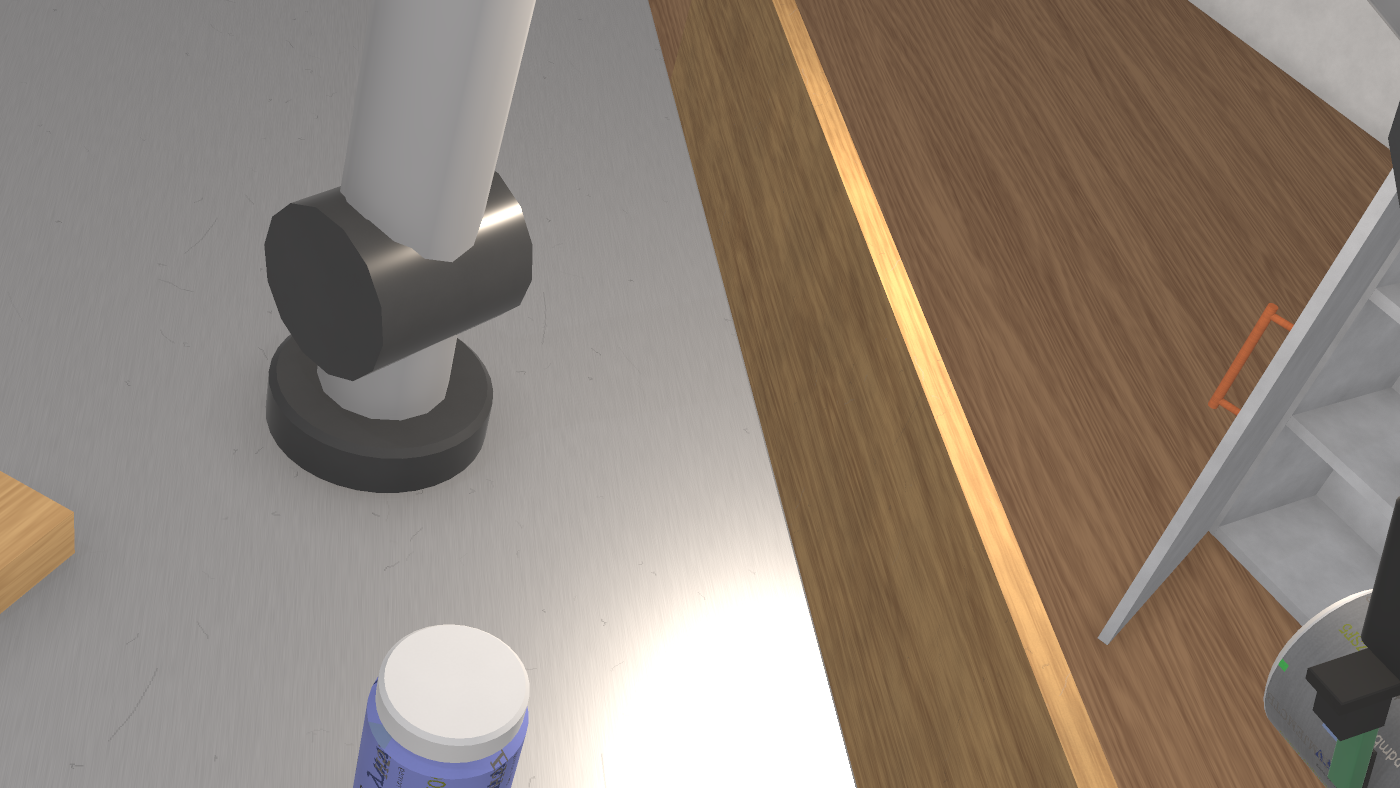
The jar at pixel column 445, row 713 — depth? (Unit: centimeters) 59.3 cm.
Is the point at column 76, row 146 or the point at column 391, row 767 the nearer one? The point at column 391, row 767.
Depth estimate for the point at column 1238, row 331, please. (Unit: centimeters) 242.9 cm.
